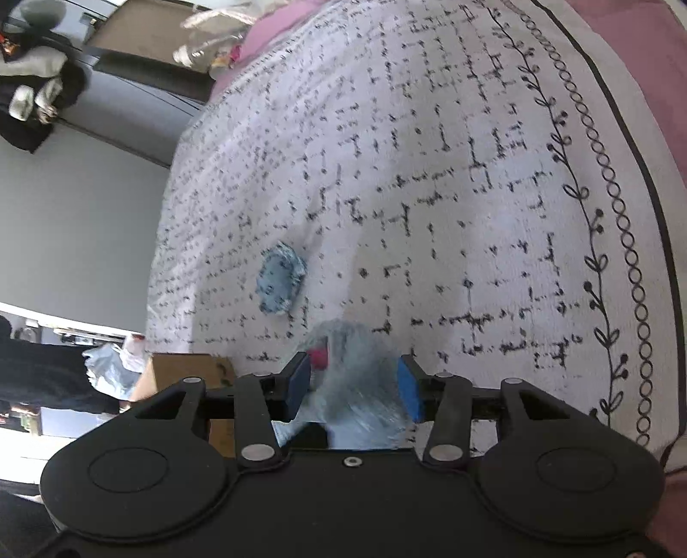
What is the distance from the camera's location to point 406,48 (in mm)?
259

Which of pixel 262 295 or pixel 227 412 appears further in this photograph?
pixel 262 295

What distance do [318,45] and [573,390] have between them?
1.591 feet

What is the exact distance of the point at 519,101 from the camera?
0.187 meters

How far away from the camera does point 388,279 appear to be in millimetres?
227

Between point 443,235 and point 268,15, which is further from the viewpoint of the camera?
point 268,15

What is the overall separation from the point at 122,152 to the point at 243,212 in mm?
1509

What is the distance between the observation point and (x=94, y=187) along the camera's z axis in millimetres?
1120

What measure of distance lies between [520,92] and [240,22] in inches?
28.84

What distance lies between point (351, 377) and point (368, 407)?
0.017m

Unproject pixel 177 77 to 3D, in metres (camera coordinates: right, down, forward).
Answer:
(-0.459, -0.538, 0.616)

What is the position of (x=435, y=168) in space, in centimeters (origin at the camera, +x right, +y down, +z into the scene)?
(6.1, -8.5, 22.1)

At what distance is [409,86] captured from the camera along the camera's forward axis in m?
0.247

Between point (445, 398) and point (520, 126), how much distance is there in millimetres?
200

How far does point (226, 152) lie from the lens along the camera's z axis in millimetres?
452

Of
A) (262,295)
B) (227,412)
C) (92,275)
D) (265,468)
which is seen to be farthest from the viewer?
(92,275)

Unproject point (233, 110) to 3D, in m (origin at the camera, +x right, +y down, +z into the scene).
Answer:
(-0.209, -0.301, 0.472)

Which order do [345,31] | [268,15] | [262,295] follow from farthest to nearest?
[268,15], [345,31], [262,295]

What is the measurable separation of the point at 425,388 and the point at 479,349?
0.104 meters

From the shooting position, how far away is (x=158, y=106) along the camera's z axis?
1068 millimetres

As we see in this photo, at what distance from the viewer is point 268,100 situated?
41.3 centimetres

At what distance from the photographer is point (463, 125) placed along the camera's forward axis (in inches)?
8.36

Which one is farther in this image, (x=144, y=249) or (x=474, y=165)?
(x=144, y=249)
